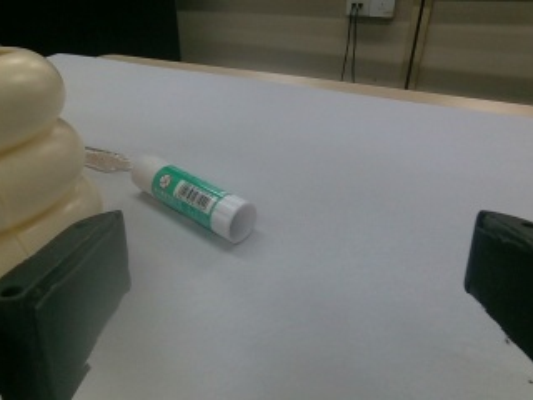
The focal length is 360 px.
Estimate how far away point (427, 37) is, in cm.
134.6
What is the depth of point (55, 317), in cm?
6.0
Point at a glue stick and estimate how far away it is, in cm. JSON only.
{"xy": [217, 209], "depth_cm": 20.4}
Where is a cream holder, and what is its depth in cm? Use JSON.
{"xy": [2, 190], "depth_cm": 14.3}
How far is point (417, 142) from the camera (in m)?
0.311
